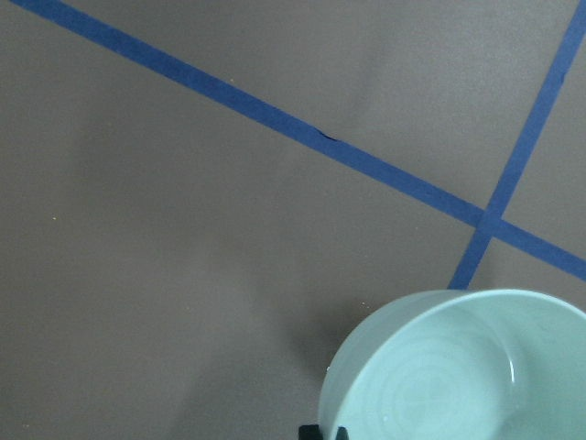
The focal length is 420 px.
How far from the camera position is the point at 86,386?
0.686 ft

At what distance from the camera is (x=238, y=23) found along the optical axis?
199 millimetres

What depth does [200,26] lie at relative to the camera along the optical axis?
0.198 metres

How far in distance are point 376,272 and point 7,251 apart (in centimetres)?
17.8

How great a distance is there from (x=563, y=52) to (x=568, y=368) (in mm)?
153

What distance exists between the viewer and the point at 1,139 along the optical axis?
0.640ft

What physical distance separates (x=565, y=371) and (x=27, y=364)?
25.2cm

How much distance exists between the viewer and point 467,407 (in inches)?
8.29

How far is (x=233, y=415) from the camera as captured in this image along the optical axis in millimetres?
216

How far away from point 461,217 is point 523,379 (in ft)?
0.274

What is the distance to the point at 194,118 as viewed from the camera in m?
0.201

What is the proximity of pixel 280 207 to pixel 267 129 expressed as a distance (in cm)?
3.8

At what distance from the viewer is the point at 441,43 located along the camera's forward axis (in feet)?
0.680

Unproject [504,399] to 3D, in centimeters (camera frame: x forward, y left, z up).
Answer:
(21.1, -10.5, -8.8)

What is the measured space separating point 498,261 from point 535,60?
103 millimetres

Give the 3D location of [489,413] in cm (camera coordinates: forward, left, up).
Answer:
(21.1, -9.8, -9.5)

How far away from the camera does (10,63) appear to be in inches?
7.57

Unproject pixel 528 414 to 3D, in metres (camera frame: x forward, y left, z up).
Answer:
(0.204, -0.114, -0.093)
